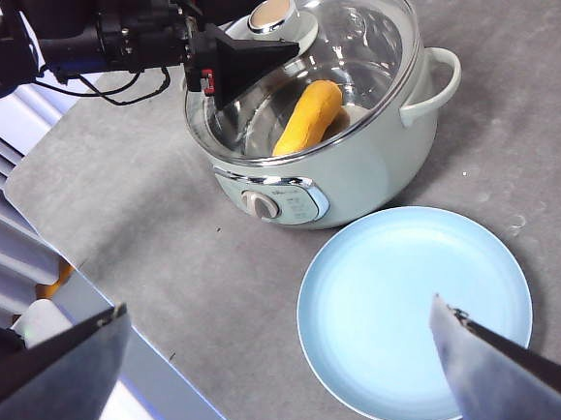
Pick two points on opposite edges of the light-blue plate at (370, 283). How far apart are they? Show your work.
Real size ~ 20.0 cm
Edge pixels: (333, 395), (485, 230)
Apparent size = sqrt((485 - 333)**2 + (395 - 230)**2) = 224 px
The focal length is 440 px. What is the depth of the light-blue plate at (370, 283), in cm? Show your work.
Depth = focal length * real size / apparent size = 440 * 20.0 / 224 = 39.3 cm
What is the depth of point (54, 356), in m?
0.094
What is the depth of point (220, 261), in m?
0.520
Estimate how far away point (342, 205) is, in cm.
42.2
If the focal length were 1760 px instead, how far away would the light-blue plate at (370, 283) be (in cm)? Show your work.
Depth = focal length * real size / apparent size = 1760 * 20.0 / 224 = 157.1 cm
